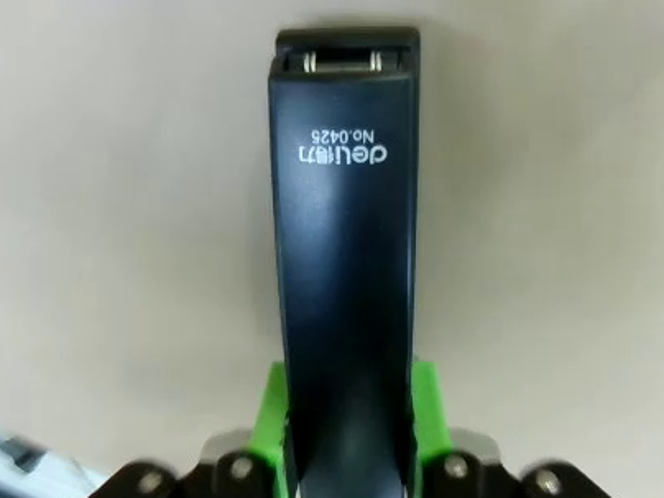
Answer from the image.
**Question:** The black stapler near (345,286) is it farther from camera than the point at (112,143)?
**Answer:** No

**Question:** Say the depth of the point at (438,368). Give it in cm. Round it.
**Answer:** 21

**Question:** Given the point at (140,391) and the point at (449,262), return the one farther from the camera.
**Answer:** point at (140,391)

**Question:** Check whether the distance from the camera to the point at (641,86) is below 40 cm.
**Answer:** Yes

